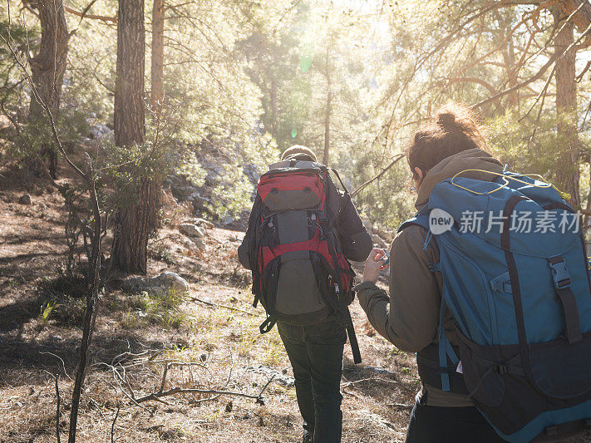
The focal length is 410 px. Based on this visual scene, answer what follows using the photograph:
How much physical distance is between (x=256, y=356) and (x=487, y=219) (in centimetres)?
355

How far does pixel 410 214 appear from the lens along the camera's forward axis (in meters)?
17.0

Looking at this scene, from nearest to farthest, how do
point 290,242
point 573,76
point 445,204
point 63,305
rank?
point 445,204 < point 290,242 < point 63,305 < point 573,76

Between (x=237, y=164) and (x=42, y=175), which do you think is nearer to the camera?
(x=237, y=164)

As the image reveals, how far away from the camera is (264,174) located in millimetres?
2269

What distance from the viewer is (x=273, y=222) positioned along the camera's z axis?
7.17 feet

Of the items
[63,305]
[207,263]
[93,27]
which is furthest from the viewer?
[93,27]

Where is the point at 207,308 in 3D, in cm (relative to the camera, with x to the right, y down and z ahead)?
(-123, 122, 572)

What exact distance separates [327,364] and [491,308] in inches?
47.7

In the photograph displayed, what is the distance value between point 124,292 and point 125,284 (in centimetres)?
22

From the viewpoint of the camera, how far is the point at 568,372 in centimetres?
116

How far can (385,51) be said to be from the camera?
7.44 metres

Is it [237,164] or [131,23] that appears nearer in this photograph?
[131,23]

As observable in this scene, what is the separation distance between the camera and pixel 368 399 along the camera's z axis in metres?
3.89

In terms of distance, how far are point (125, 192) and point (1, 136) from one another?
155 inches

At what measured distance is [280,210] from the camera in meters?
2.19

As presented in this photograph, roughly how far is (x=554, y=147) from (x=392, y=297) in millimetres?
3963

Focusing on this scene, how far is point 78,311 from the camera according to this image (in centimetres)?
445

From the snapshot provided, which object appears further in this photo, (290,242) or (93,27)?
(93,27)

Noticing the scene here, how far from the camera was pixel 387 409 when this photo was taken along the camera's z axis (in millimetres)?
3735

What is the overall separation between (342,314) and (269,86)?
27.6 metres

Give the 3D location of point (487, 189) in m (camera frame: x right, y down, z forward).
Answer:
(0.60, -0.10, 1.31)

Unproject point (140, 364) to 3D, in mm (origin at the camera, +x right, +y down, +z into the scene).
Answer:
(-1368, 1258, 3584)
